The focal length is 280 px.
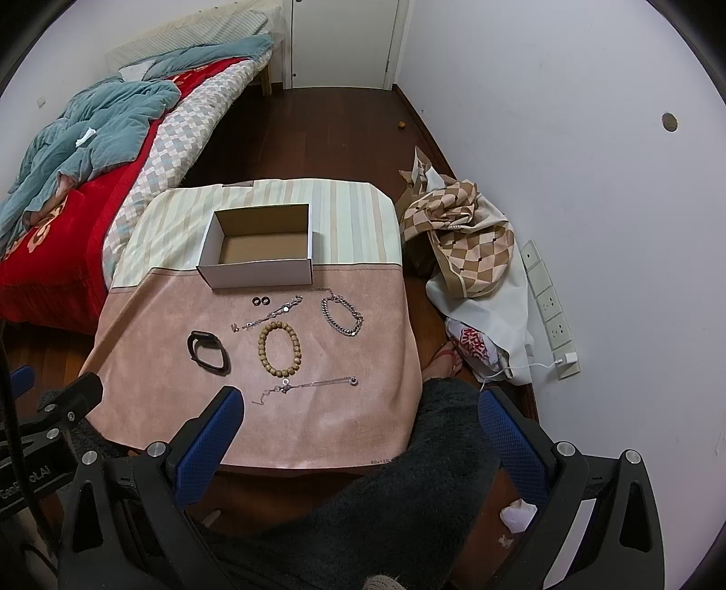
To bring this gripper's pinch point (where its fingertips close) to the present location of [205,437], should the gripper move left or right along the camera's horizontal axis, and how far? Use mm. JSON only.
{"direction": "left", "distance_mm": 51}

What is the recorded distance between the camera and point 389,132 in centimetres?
151.5

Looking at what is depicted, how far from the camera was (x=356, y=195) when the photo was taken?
549 mm

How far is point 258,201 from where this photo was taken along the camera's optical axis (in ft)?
1.707

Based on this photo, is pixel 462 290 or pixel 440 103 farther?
pixel 440 103

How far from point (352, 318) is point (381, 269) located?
0.106m

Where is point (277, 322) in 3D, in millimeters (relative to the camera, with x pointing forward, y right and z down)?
(413, -127, 23)

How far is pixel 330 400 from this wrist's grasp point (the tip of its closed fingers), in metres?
0.269

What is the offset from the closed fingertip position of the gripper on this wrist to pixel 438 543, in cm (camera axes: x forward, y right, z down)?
(9.0, 8.4, 22.4)

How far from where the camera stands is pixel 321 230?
0.506 metres

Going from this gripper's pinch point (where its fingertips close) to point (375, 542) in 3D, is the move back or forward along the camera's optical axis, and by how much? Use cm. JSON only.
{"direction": "forward", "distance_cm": 10.3}

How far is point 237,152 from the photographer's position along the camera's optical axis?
1.295 m

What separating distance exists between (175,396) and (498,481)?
39.53 inches

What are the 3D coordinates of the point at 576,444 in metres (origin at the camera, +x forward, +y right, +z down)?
(0.551, 0.619, 0.393)

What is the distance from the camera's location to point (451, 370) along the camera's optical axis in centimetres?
81.1

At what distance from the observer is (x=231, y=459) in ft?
1.048

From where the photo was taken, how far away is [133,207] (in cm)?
47.3

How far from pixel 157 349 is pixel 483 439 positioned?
508 millimetres

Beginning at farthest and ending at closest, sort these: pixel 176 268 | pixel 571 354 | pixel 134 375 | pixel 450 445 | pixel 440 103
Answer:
pixel 440 103 > pixel 571 354 > pixel 176 268 > pixel 134 375 > pixel 450 445

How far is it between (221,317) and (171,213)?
313mm

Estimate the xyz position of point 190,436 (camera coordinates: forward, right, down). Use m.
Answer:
(0.070, -0.054, 0.041)

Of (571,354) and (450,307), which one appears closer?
(571,354)

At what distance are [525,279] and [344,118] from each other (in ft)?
5.021

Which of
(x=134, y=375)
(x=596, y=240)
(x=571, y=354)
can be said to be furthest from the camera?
(x=571, y=354)

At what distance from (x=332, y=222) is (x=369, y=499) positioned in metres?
0.465

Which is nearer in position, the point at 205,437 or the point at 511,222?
the point at 205,437

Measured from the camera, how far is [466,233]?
2.787ft
